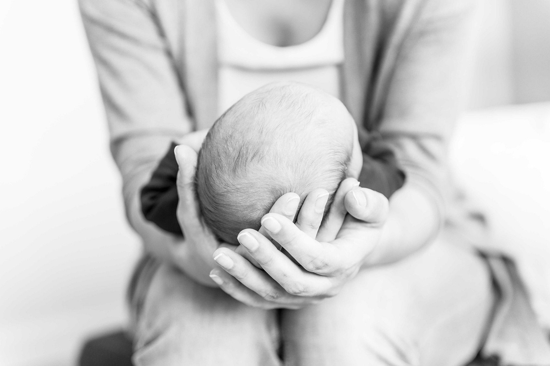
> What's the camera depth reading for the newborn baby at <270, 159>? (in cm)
48.3
